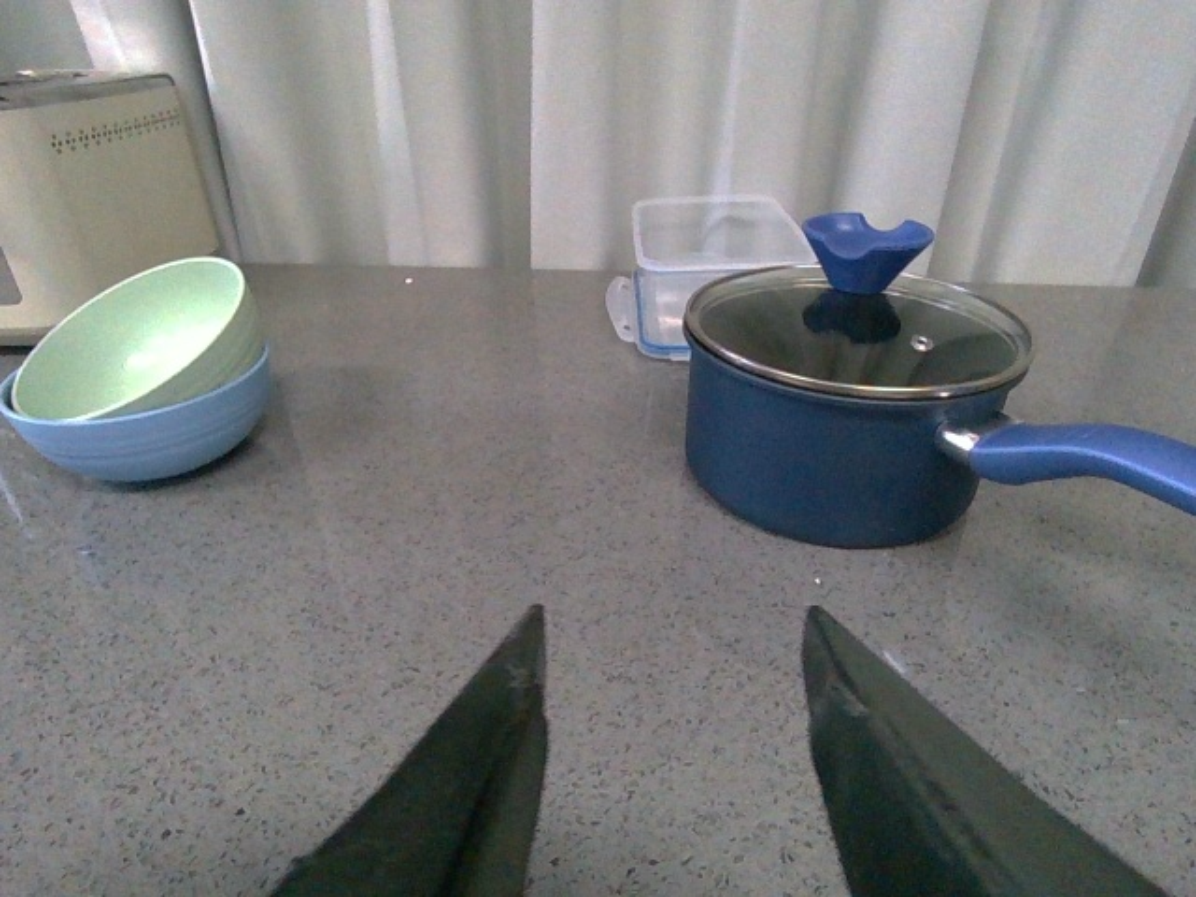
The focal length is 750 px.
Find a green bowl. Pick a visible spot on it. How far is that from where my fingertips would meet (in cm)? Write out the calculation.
Where the fingertips would meet: at (657, 624), depth ≈ 10.0 cm
Green bowl: at (169, 335), depth ≈ 44.7 cm
Forward = object depth - fingertip depth = 44.7 - 10.0 = 34.7 cm
Right of the fingertips ≈ -26.8 cm
Down from the fingertips ≈ -9.7 cm
Distance = √(forward² + right² + down²) = √(34.7² + (-26.8)² + (-9.7)²) = 44.9 cm
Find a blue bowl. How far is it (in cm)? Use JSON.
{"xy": [159, 443], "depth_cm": 37.1}
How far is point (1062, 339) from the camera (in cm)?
59.2
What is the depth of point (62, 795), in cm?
24.6
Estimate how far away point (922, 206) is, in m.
0.68
